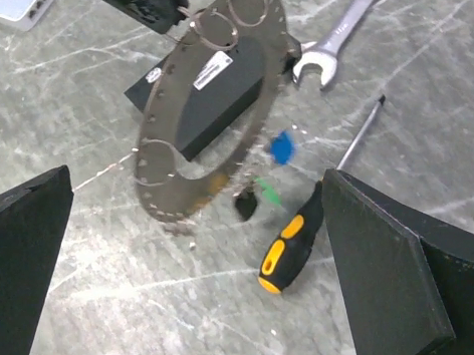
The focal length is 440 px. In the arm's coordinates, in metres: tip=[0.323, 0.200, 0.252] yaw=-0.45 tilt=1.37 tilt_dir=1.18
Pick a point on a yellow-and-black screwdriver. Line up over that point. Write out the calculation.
Yellow-and-black screwdriver: pixel (289, 250)
Spot straight below the gripper: (276, 279)
Gap right in the image: about 0.011 m
Gap up in the image: about 0.020 m
Image right, in the arm's axes = (cos(yaw), sin(yaw)) = (cos(-0.45), sin(-0.45)) = (0.900, -0.435)
Image up, in the arm's axes = (-sin(yaw), cos(yaw)) = (0.435, 0.900)
Move = gap right * image right + gap up * image up = 0.011 * (0.900, -0.435) + 0.020 * (0.435, 0.900) = (0.019, 0.013) m
Target = tip + move = (0.323, 0.200) + (0.019, 0.013) = (0.342, 0.213) m
Length of the move = sqrt(0.019^2 + 0.013^2) = 0.023 m
Lined up before moving (within 0.02 m)? 0.023 >= 0.02, so no
